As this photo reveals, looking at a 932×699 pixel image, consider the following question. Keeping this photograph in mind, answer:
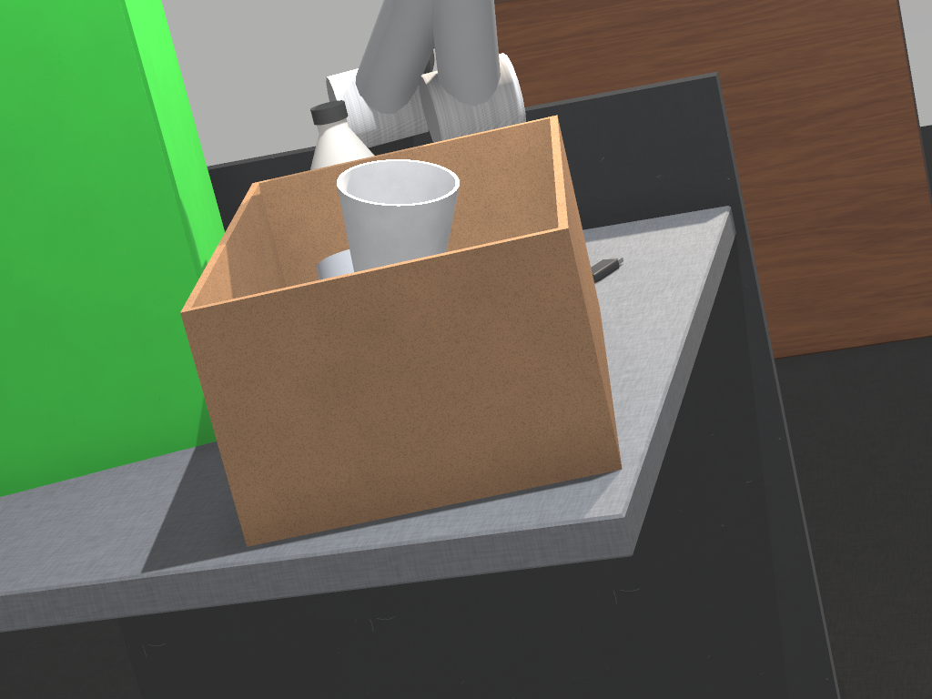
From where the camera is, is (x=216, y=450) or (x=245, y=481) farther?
(x=216, y=450)

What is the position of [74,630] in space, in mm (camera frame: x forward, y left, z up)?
(3682, 713, -511)

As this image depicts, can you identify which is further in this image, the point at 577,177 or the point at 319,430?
the point at 577,177

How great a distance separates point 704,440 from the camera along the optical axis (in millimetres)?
2025

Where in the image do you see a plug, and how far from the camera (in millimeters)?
[605,268], 1799 millimeters

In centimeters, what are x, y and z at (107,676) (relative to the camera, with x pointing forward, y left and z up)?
(345.1, 61.1, -55.8)

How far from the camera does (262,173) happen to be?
2.030 m

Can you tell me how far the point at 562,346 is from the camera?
1.327 m

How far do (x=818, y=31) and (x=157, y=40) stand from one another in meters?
2.420

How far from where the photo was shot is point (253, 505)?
1.366 meters

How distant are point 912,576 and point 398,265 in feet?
6.503

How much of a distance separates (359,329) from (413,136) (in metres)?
0.685

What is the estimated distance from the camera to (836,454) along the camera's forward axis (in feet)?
11.944

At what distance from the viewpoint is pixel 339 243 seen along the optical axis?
1696 millimetres

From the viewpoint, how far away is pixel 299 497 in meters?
1.363

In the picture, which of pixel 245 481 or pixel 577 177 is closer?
pixel 245 481

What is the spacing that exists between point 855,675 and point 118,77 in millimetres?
1696

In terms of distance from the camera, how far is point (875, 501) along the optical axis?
11.176 feet
